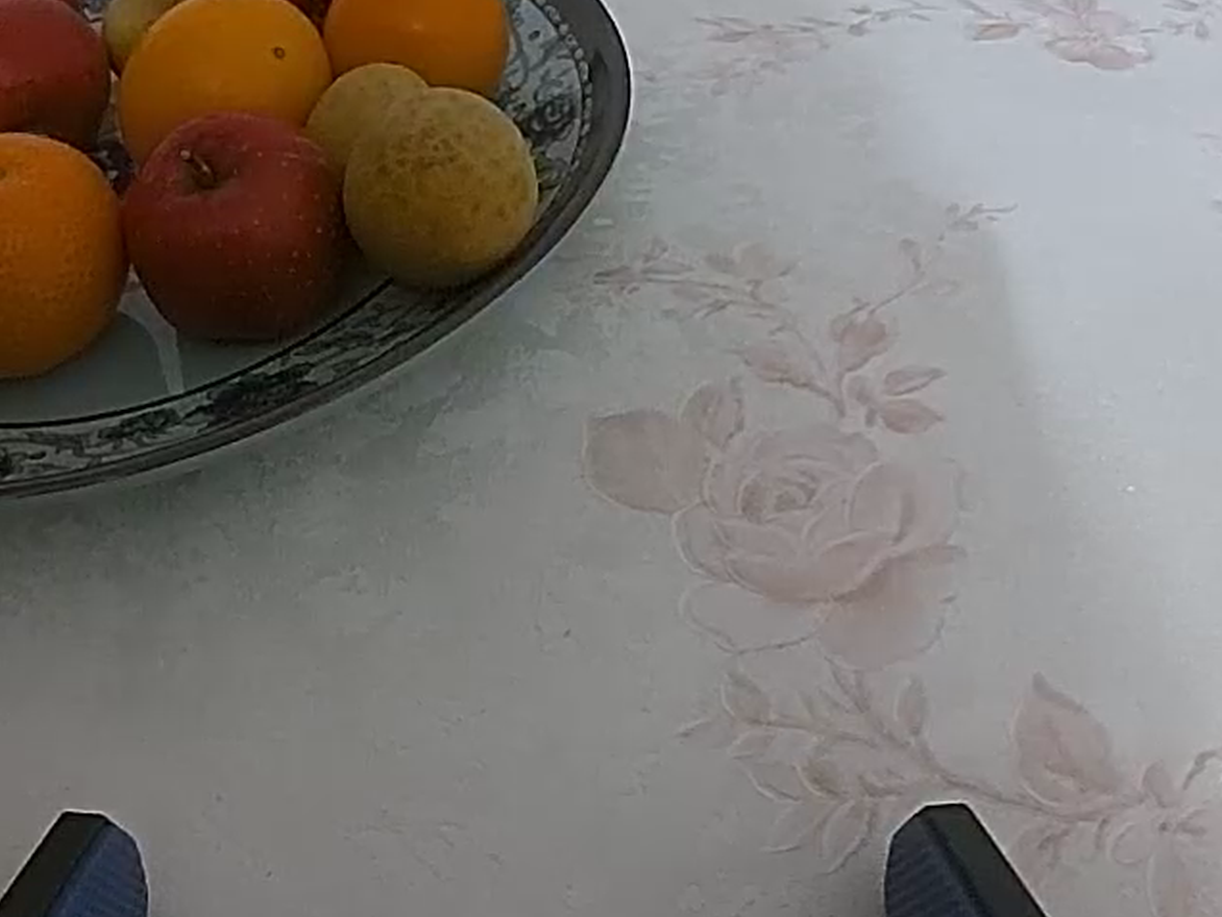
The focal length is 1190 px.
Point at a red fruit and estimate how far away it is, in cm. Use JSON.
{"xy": [233, 214], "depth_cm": 14.3}
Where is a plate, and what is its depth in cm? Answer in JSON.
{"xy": [148, 396], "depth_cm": 15.7}
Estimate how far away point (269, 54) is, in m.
0.16
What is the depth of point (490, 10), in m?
0.18
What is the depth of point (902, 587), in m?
0.14
